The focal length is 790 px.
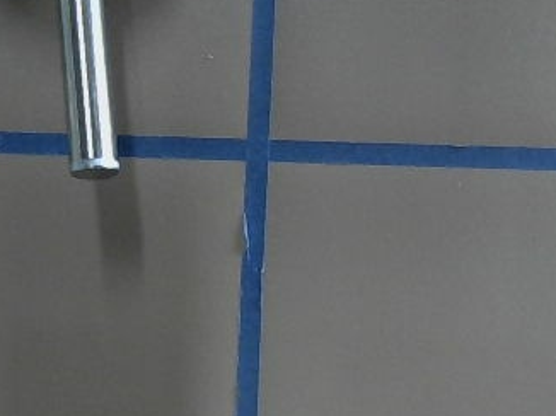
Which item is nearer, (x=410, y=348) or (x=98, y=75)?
(x=98, y=75)

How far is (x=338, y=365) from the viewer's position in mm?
345

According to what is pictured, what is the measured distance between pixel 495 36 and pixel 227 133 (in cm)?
12.6

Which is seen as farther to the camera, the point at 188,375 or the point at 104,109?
the point at 188,375

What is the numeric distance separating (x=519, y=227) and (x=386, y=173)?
0.207 feet

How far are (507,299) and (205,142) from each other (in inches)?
5.93

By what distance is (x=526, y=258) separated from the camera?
34.6cm

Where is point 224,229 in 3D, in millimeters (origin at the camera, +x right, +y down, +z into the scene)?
(-24, 10, 351)

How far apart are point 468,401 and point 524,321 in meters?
0.04

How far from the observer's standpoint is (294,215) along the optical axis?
0.35m

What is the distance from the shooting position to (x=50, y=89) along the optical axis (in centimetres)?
35.9

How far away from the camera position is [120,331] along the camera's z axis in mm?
350

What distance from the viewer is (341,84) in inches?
13.94

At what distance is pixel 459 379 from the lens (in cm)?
34.3

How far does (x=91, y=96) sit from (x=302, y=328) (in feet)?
0.44

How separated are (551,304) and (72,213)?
8.51 inches

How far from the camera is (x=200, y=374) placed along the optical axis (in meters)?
0.35

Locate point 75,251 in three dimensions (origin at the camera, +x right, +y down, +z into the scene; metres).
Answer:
(-0.090, 0.020, 0.353)

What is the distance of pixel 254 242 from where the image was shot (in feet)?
1.15

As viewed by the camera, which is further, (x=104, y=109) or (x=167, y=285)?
(x=167, y=285)

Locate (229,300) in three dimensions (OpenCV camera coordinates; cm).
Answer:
(-2.2, 4.1, 34.9)
